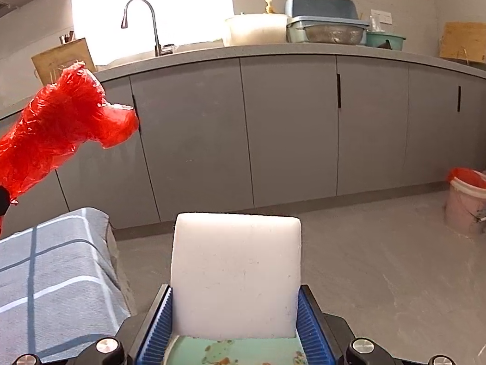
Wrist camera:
1. Let me check the distance from the red bag at pixel [70, 112] to the white foam block at pixel [235, 268]. In mm, please. Just the number.
116
2. Edge to edge, how wide is the white foam block at pixel [235, 268]? In mm, please. Just the number.
54
3. Tell me the distance from the viewpoint to the sink faucet at pixel [161, 49]. In mm, please. Just the number.
1269
4. the depth at the bucket at pixel [471, 195]? In mm, please. Just the number.
893
